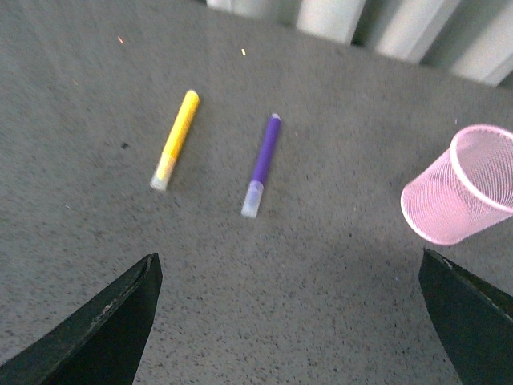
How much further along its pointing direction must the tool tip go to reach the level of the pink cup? 15.5 centimeters.
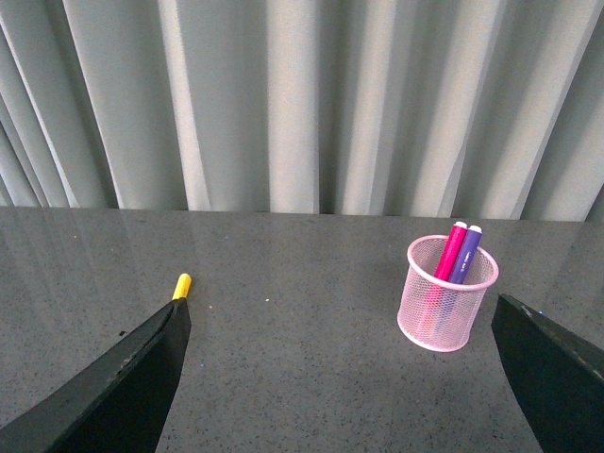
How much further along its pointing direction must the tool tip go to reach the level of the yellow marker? 29.1 centimeters.
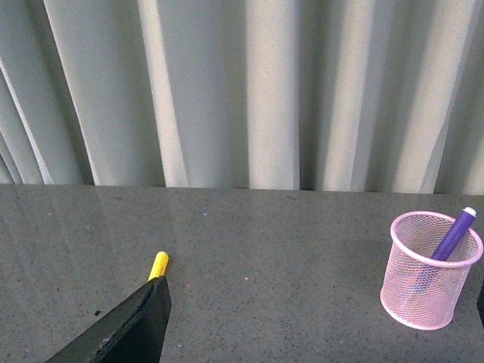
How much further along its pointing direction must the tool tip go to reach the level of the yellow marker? 29.2 centimeters.
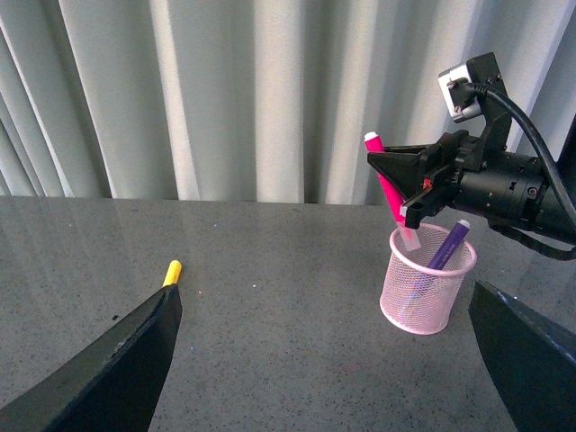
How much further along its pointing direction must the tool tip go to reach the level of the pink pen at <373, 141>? 23.3 centimeters.
